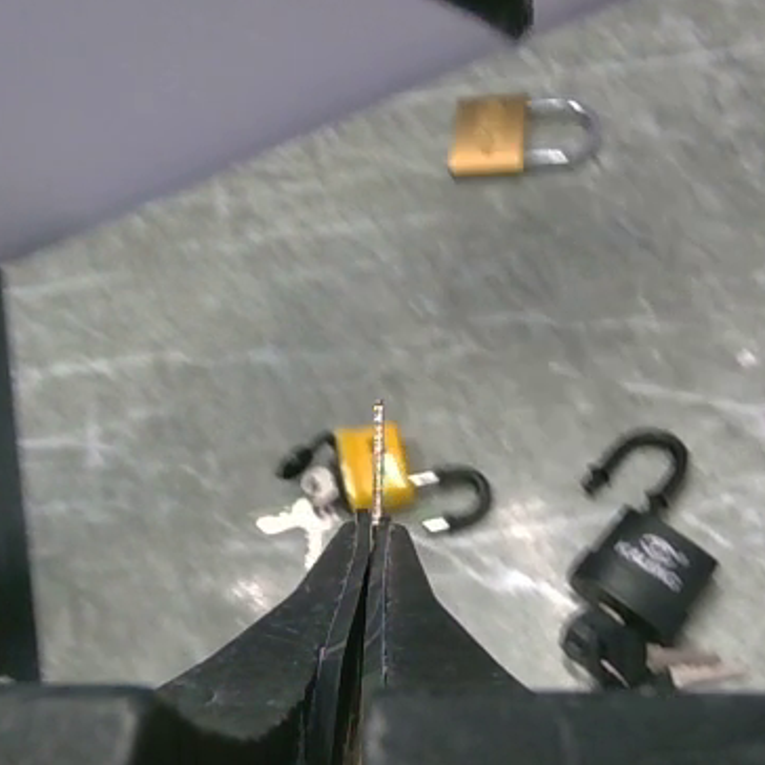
Okay, and how long is the brass padlock at (x=488, y=146)? Measure in m. 0.099 m
From the camera, how far is the brass padlock at (x=488, y=146)? Measure in m. 0.567 m
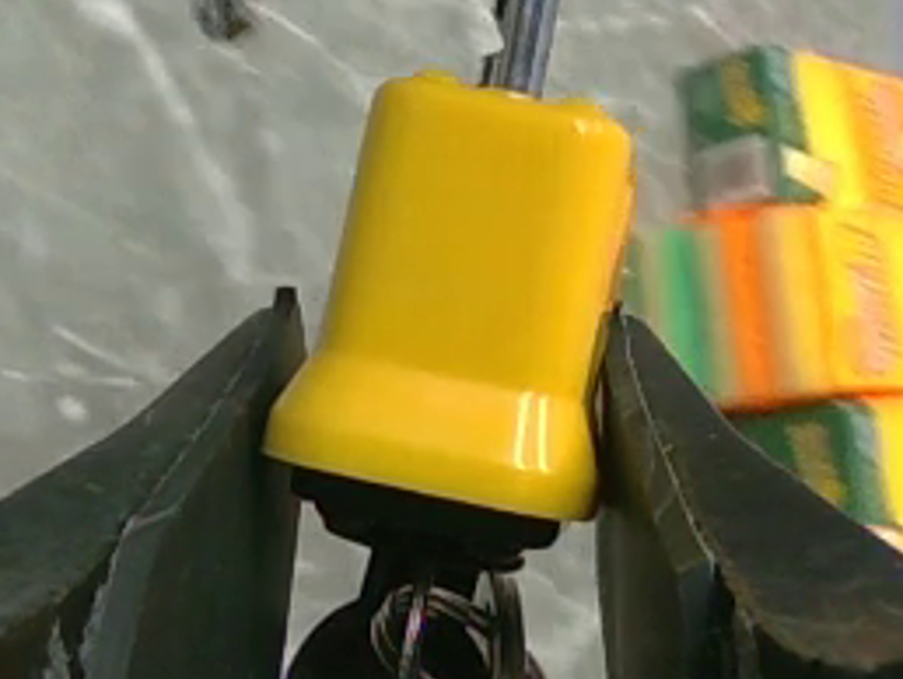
Okay, and how long is the yellow padlock? Measure in m. 0.034 m
From the camera, how far is the yellow padlock? Measure in m. 0.112 m
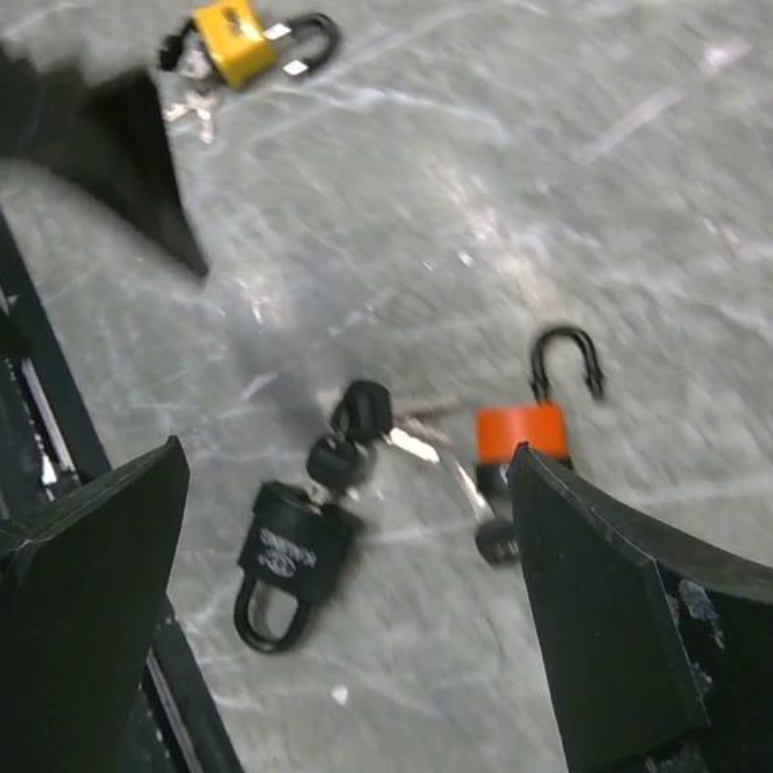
From the camera, how far is the orange padlock at (x=537, y=425)? Measure in m. 0.303 m
